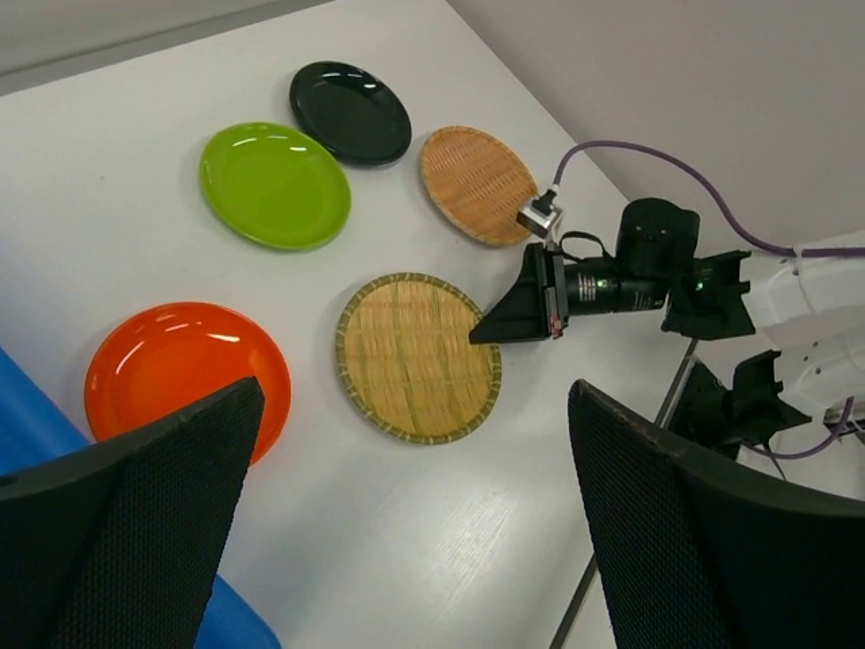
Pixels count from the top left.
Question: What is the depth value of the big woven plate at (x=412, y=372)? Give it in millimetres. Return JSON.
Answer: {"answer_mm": 521}

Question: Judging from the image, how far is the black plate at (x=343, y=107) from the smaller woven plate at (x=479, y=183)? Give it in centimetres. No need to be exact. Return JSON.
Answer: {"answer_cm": 19}

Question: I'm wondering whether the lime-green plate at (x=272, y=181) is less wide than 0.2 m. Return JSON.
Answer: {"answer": true}

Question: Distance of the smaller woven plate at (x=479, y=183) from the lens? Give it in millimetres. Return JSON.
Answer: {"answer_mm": 684}

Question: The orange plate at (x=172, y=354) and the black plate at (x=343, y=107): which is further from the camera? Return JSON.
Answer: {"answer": "black plate"}

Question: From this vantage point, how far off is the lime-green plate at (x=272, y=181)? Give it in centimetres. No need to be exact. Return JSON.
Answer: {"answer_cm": 54}

